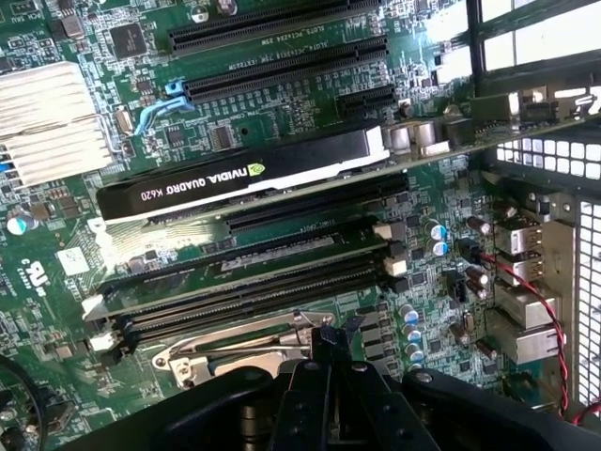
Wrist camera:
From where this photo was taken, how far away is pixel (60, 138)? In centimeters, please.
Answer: approx. 15.5 cm
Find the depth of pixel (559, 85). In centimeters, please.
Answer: approx. 12.5 cm
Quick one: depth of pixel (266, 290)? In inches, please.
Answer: approx. 7.5 in
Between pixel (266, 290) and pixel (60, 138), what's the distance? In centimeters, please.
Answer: approx. 11.5 cm
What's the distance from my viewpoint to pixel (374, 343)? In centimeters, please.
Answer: approx. 20.4 cm
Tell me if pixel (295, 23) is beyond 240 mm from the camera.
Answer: no
